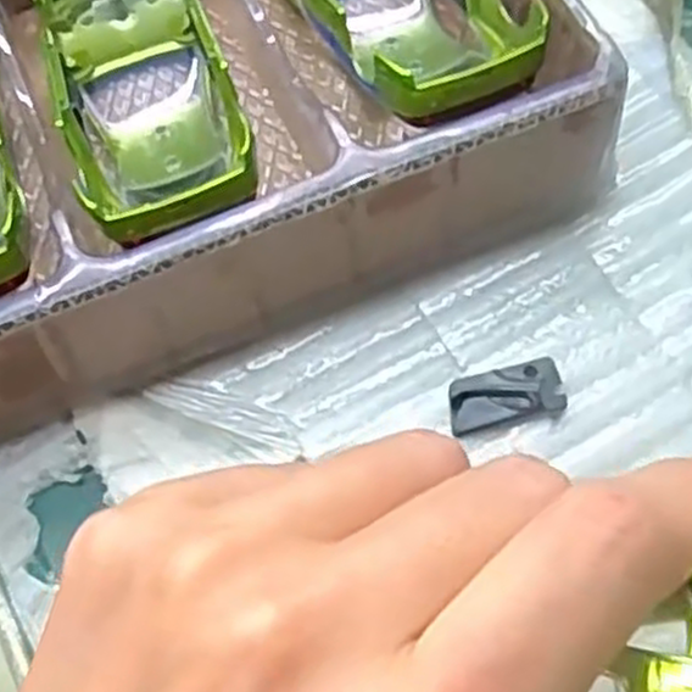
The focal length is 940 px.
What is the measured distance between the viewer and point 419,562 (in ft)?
0.377

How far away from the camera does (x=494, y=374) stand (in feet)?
0.910

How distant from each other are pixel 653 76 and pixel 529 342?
11.2 cm

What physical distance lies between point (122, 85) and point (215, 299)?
0.105 meters

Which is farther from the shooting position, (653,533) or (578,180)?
(578,180)

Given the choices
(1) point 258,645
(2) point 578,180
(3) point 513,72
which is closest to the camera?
(1) point 258,645

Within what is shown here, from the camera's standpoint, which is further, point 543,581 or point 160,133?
point 160,133

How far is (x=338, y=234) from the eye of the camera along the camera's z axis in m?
0.263

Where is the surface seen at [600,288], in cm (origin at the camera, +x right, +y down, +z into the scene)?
(7.8, -1.8, 29.2)

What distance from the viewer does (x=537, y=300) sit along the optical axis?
0.953 ft

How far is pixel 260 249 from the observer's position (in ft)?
0.836

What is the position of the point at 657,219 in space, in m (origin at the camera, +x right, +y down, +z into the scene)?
(0.099, -0.040, 0.301)

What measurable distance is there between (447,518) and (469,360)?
16.5 cm

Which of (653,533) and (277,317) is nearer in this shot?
(653,533)

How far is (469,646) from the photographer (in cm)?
10.5

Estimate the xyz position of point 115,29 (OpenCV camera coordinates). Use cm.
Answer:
(-8.2, -11.2, 33.0)

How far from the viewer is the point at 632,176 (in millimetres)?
307

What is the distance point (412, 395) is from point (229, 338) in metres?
0.058

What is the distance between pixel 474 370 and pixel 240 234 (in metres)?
0.082

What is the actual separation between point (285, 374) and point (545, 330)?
80 millimetres

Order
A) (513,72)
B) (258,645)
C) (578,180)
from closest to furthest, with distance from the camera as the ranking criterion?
(258,645), (513,72), (578,180)

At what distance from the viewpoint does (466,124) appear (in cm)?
26.2

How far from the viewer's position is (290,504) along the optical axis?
0.127 meters
